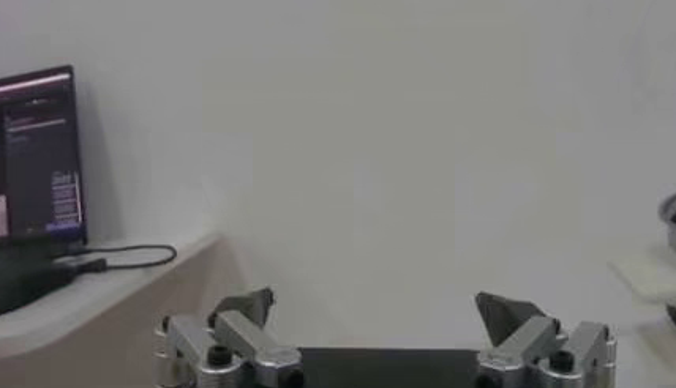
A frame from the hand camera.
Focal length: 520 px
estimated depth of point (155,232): 30.2in
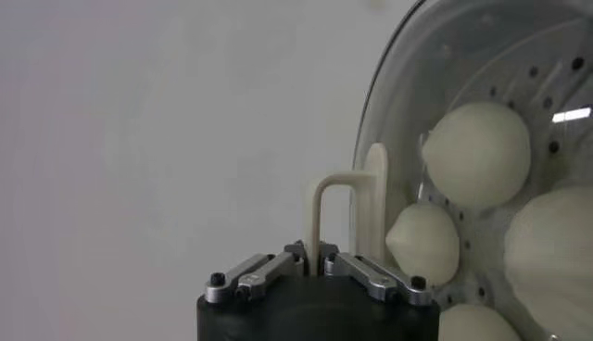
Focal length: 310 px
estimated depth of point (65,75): 18.5in
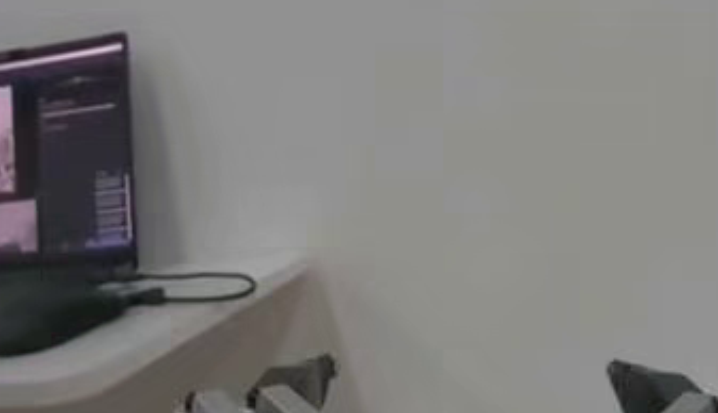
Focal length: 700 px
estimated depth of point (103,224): 31.3in
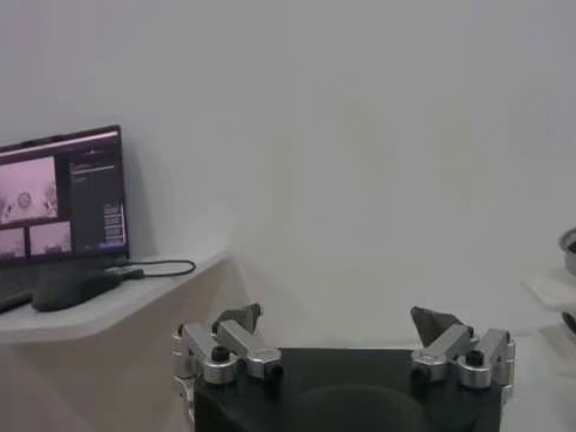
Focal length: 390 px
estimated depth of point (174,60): 29.4in
